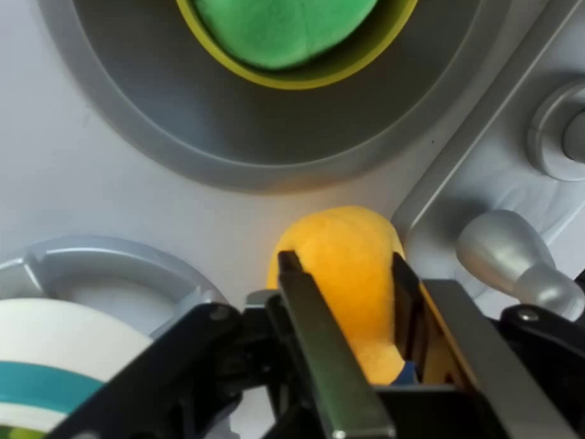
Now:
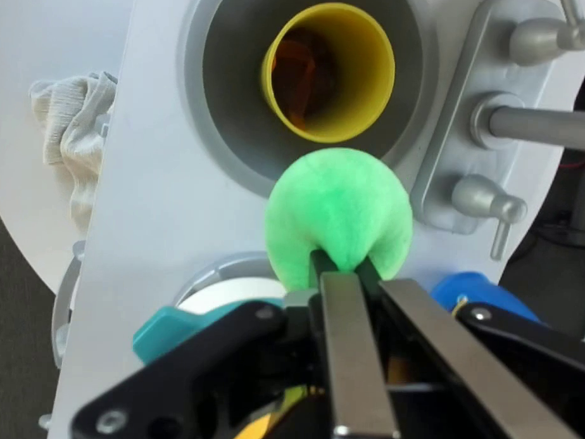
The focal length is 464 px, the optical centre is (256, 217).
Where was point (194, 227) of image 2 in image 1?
[23, 174]
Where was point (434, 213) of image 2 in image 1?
[422, 253]
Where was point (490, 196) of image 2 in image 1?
[524, 261]
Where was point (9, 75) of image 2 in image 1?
out of view
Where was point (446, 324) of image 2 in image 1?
on the gripper
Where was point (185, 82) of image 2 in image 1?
out of view
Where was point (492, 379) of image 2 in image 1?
on the gripper
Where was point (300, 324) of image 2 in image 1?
on the gripper
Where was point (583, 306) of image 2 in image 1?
hidden
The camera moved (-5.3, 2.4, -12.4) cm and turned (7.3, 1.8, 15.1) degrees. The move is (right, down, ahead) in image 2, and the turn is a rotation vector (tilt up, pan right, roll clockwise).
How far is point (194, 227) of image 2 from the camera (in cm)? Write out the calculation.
Same point in image 1: (23, 174)
Lens distortion: small
Without the rotation = (23, 174) rotated by (-7.3, -1.8, -15.1) degrees = (8, 298)
Shift in x = 8 - 194 = -186 px
Pixels from centre = 8 - 256 = -248 px
Depth = (focal length * move right - pixels from centre * move ahead) / shift = (464 * (-5.3) - (-248) * (-12.4)) / (-186) = (-2459.2 - 3075.2) / (-186) = -5534.4 / (-186) = 29.8 cm
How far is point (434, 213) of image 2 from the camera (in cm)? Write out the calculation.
Same point in image 1: (422, 253)
Lens distortion: small
Without the rotation = (422, 253) rotated by (-7.3, -1.8, -15.1) degrees = (419, 269)
Shift in y = 269 - 213 = 56 px
Pixels from centre = 269 - 217 = 52 px
Depth = (focal length * move down - pixels from centre * move ahead) / shift = (464 * 2.4 - 52 * (-12.4)) / 56 = (1113.6 - (-644.8)) / 56 = 1758.4 / 56 = 31.4 cm
